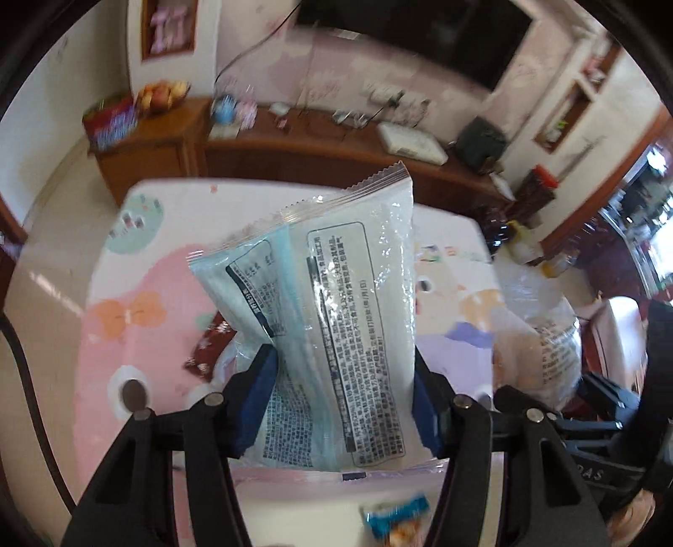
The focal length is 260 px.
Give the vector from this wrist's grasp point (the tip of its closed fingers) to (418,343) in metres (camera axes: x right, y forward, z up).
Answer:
(0.111, 0.193, -0.042)

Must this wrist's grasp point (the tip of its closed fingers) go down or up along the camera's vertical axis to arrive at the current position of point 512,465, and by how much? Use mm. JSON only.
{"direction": "down", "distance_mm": 22}

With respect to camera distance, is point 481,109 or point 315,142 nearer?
point 315,142

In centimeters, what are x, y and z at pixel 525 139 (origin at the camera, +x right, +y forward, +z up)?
(124.4, 114.4, 95.2)

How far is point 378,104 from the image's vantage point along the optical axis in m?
1.13

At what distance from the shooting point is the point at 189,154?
0.80 m

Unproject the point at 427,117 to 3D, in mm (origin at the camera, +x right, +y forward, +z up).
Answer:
(535, 1190, 965)

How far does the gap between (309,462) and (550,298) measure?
221.0cm

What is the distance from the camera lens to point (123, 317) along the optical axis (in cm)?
24.3

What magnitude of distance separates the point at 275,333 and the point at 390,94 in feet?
4.73

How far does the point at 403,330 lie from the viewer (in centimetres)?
9.2

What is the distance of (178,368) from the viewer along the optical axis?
0.24 meters

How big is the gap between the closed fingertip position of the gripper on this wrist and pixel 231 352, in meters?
0.17

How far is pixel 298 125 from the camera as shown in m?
1.02

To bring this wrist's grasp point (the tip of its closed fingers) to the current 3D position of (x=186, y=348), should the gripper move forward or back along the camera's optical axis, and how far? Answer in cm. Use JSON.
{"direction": "forward", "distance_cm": 12.2}

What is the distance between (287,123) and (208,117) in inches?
14.58

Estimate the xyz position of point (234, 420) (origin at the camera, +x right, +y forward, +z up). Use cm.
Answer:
(-3.0, 6.7, -4.1)

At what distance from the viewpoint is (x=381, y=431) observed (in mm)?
94

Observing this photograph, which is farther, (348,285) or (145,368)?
(145,368)

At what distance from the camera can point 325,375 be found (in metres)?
0.10

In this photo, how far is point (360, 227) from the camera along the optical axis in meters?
0.09

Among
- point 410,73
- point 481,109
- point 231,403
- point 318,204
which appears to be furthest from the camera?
point 481,109

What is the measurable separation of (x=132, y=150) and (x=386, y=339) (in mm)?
1111

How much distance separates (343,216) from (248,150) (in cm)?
106.7

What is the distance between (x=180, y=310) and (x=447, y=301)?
14.50 inches

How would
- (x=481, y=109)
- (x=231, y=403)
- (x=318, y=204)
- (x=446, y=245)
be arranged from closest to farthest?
(x=231, y=403), (x=318, y=204), (x=446, y=245), (x=481, y=109)

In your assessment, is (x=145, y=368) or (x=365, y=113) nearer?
(x=145, y=368)
